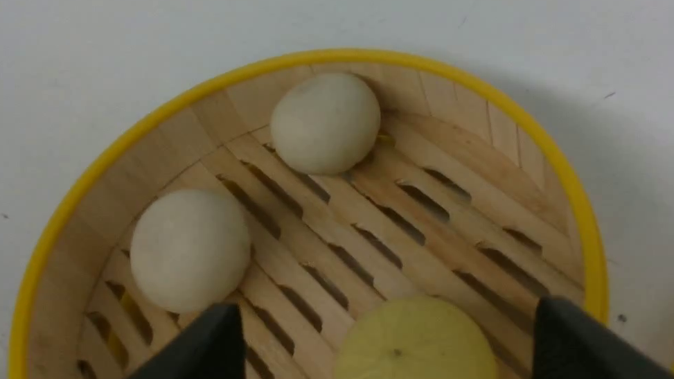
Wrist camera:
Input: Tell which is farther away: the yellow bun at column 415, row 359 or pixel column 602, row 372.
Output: The yellow bun at column 415, row 359
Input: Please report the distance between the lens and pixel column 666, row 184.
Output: 293 mm
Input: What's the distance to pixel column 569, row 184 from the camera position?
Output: 228 mm
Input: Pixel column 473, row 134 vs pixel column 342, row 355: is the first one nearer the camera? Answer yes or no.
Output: No
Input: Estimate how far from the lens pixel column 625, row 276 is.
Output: 272 mm
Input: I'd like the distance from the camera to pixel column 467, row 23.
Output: 389 mm
